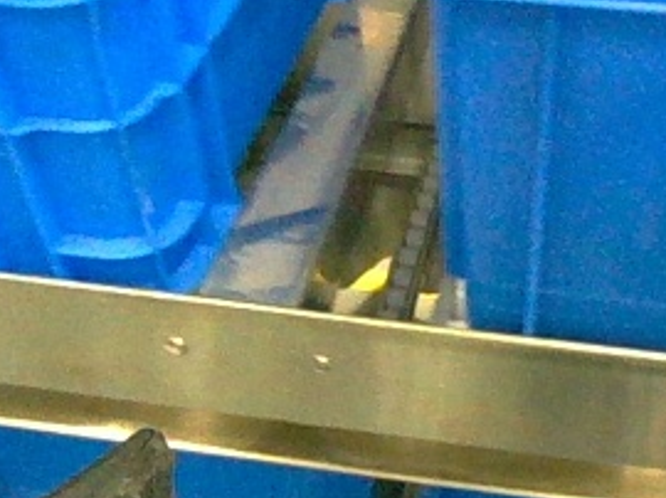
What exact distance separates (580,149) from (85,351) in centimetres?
18.8

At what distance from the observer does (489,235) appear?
0.329 meters

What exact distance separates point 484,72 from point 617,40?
4.0cm

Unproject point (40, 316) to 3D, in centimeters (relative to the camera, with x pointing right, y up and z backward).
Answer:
(-9.9, -2.3, -35.8)

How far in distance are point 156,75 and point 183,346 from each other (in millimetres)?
95

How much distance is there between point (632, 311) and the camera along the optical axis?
0.333 meters

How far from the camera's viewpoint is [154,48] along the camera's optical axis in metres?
0.352

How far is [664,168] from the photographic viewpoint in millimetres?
289

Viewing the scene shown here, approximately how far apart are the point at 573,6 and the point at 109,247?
19.7 cm

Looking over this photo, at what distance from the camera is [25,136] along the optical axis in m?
0.354

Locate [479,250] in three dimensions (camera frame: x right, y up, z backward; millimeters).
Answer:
(51, 0, -336)

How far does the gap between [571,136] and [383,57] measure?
23.1 centimetres

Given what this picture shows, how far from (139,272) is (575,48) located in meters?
0.189

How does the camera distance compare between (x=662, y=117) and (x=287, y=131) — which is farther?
(x=287, y=131)

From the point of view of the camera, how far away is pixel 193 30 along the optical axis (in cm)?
37.4

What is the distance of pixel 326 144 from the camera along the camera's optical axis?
451 mm

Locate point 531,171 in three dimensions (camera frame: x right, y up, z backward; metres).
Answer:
(0.062, 0.024, -0.303)

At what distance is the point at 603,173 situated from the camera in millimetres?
297

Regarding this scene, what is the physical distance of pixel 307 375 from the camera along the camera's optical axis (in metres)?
0.345

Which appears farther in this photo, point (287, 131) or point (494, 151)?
point (287, 131)
